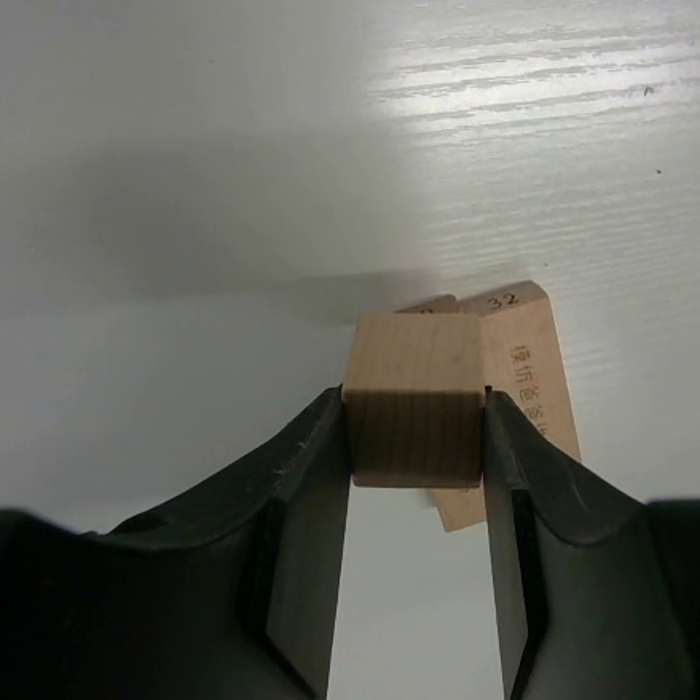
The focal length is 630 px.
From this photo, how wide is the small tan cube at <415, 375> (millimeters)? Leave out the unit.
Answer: 29
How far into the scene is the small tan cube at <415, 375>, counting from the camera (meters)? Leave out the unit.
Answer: 0.132
